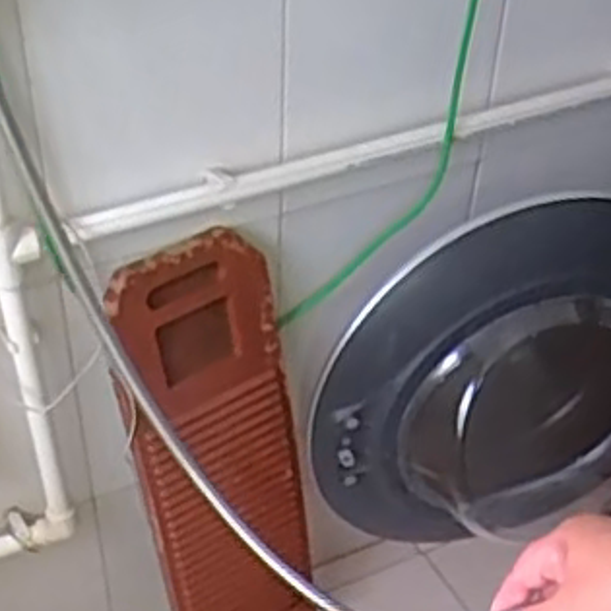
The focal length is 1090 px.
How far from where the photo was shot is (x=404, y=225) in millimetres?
1291

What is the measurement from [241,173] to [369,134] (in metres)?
0.144

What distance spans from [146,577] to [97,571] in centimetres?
6.6

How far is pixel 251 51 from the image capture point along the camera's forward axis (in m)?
1.095

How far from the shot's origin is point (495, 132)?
125.7cm

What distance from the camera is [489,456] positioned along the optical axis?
1358 mm

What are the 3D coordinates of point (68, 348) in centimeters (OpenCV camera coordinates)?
(-24.7, 4.5, 112.9)

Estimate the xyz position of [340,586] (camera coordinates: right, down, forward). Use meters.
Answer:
(0.052, 0.414, 1.579)

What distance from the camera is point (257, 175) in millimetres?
1131

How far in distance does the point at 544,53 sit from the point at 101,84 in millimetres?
488

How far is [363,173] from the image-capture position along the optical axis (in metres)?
1.178

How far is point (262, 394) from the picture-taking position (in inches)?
48.86

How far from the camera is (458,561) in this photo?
5.153ft

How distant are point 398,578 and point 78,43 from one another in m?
0.912

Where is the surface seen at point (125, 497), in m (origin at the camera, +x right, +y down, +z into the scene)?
(-0.228, 0.242, 1.350)

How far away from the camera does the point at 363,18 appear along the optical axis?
111.6 cm

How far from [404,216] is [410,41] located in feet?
0.697
